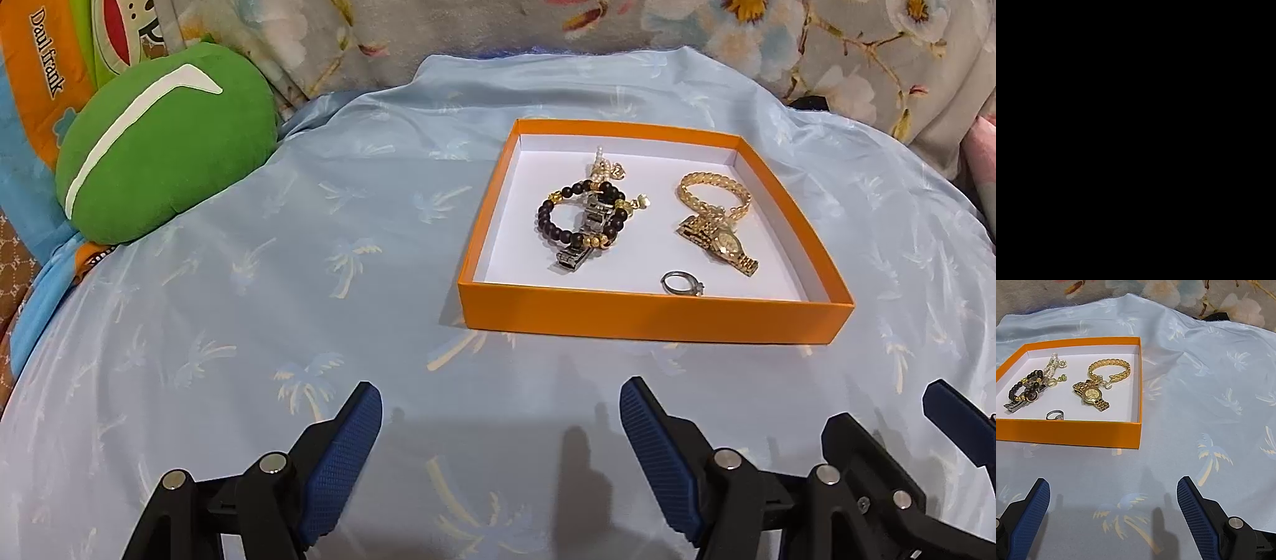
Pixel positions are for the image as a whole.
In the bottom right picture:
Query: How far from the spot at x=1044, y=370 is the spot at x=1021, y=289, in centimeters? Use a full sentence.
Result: The distance separating the spot at x=1021, y=289 and the spot at x=1044, y=370 is roughly 28.0 cm.
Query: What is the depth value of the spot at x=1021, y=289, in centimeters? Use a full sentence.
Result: The spot at x=1021, y=289 appears at a camera distance of 36.3 cm.
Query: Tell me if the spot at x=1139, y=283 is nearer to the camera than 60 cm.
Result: yes
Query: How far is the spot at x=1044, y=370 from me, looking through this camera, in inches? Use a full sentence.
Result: Along the camera's viewing axis, the spot at x=1044, y=370 is 11.1 in out.
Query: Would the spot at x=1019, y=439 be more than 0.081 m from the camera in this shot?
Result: yes
